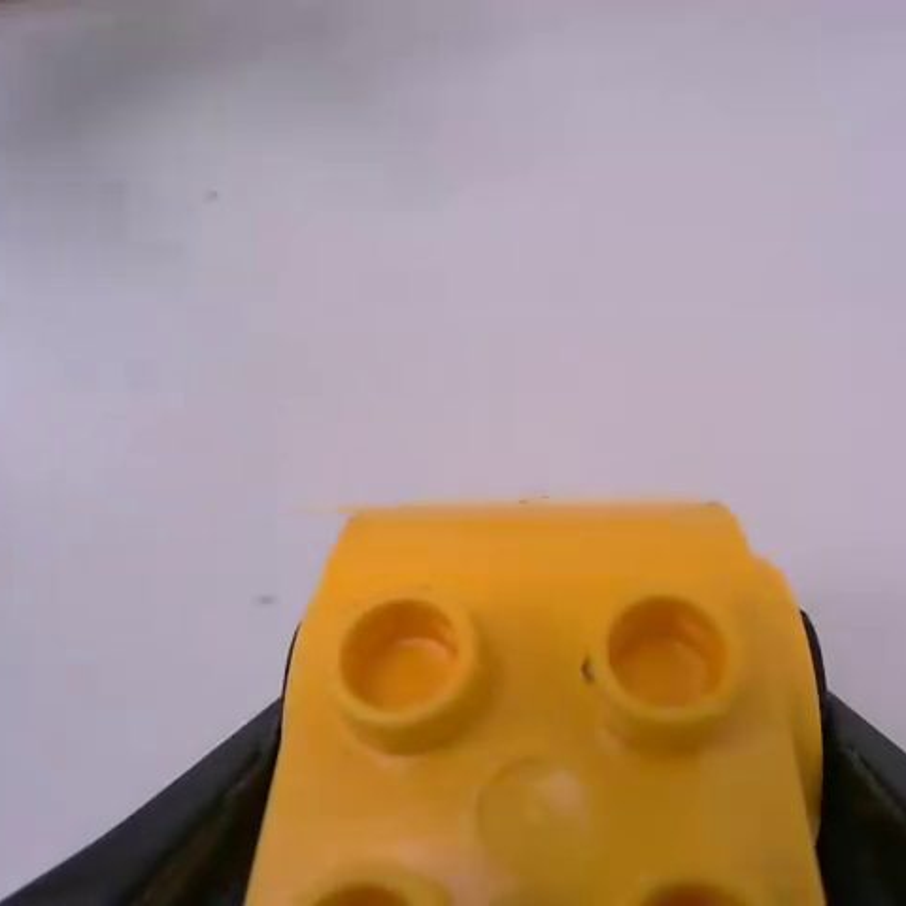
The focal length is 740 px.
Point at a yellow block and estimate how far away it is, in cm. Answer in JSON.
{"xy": [552, 703], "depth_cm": 6.5}
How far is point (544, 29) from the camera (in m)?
0.264
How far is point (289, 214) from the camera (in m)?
0.220
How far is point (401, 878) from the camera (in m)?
0.058
